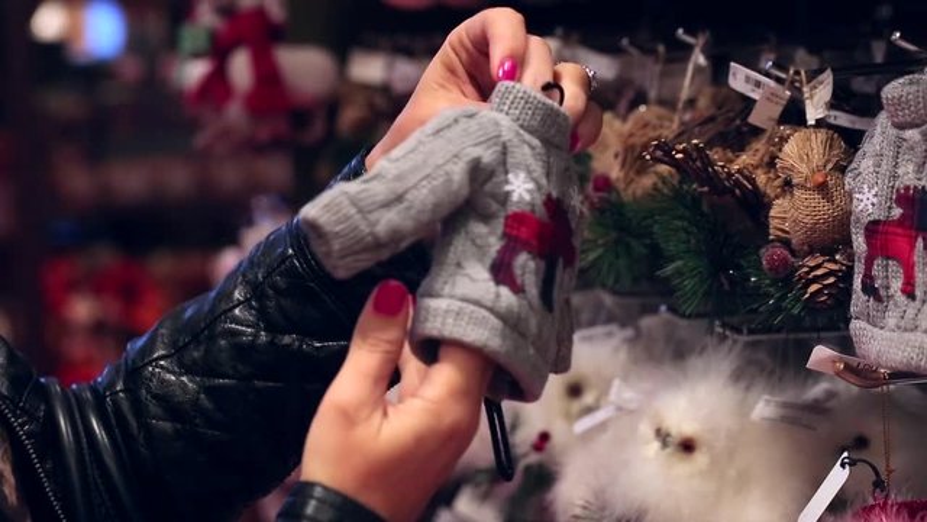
From the look of it, the black hanging cord seen at <500, 440> is 93.2 cm from the camera.
A string stretched from the gray knitted sweater ornament seen at <480, 232> to the white price tag seen at <790, 412> would measure 28.5 cm.
The straight-line distance between the black hanging cord seen at <500, 440> and the ribbed knit cuff seen at <485, 337> is 12.1 cm.
Of the white price tag seen at <790, 412> and pixel <514, 132>, the more distant from the viewpoint is the white price tag seen at <790, 412>.
